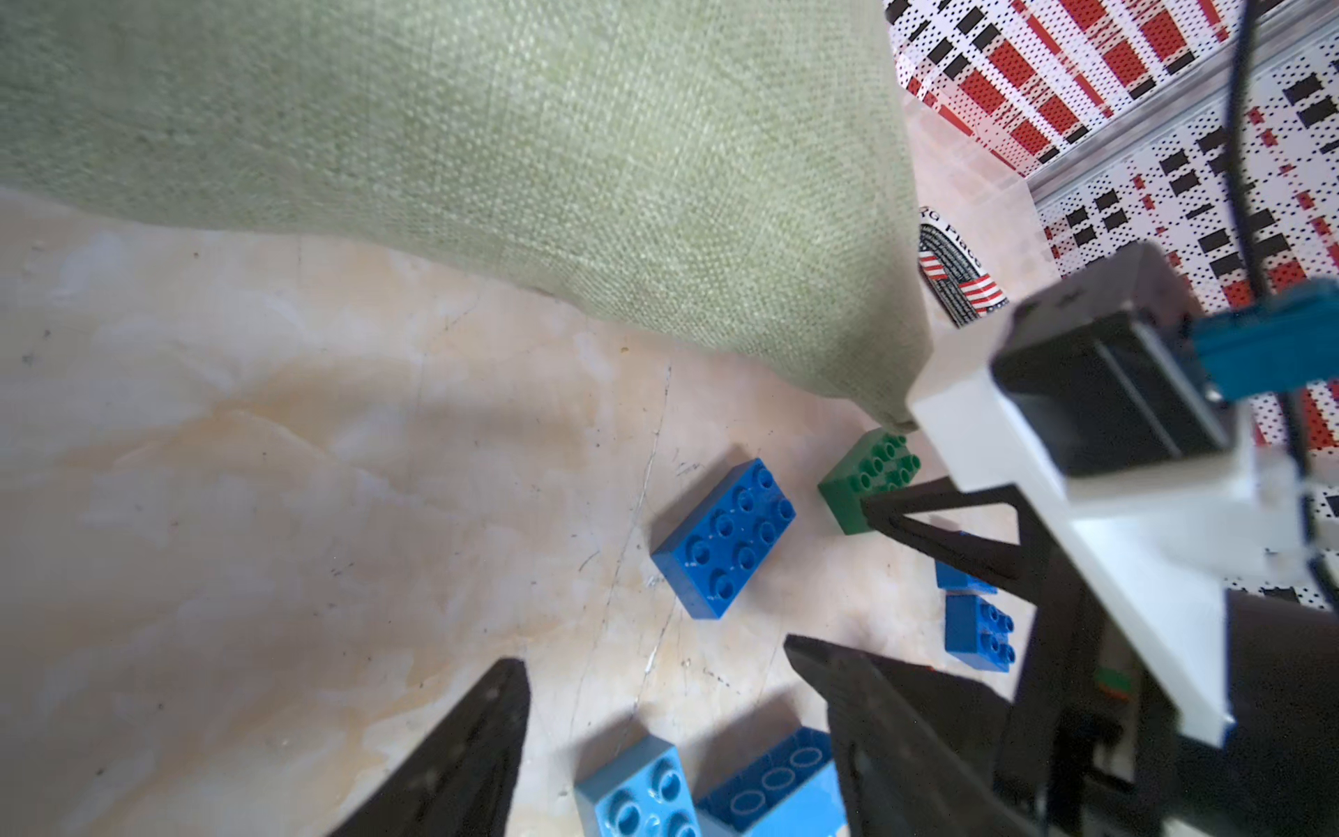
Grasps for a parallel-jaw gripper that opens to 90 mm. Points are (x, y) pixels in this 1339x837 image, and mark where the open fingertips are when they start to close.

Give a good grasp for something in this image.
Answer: [[686, 482], [757, 586]]

